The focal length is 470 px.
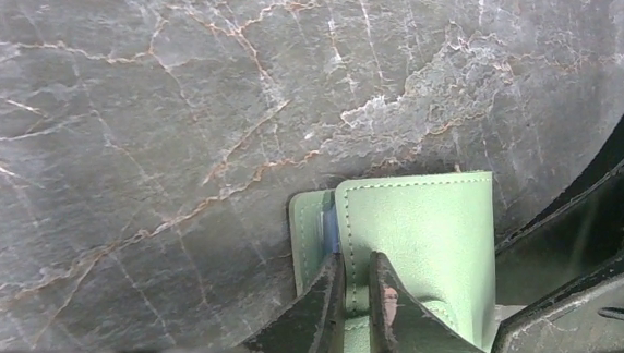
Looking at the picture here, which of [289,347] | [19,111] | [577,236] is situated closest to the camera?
[289,347]

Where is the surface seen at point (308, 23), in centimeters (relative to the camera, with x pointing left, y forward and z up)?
(0.1, 15.0, 4.7)

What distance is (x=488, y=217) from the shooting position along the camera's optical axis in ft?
0.547

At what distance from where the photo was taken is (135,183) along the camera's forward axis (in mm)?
124

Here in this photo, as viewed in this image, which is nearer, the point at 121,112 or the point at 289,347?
the point at 289,347

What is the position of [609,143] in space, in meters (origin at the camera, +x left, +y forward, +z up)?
(-0.129, 0.193, 0.015)

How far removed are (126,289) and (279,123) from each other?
6.2 cm

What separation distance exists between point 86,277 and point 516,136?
0.585 feet

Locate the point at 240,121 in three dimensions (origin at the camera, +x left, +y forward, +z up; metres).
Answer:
(0.020, 0.139, 0.015)

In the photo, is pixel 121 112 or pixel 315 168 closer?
pixel 121 112

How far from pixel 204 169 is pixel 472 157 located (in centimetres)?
11.3

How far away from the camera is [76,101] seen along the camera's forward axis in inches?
4.62

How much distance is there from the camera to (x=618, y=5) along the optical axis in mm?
258

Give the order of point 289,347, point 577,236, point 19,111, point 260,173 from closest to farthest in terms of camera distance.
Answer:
point 289,347
point 19,111
point 260,173
point 577,236

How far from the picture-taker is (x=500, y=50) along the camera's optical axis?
0.660ft

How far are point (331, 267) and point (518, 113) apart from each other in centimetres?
13.3

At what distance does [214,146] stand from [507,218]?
0.139 metres

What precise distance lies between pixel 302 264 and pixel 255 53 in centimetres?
6.4

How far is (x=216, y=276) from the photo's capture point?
0.135 meters

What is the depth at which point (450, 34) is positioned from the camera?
0.184 m

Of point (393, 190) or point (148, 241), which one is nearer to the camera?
point (148, 241)

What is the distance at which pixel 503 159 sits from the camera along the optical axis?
0.204 meters

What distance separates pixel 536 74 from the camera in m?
0.216
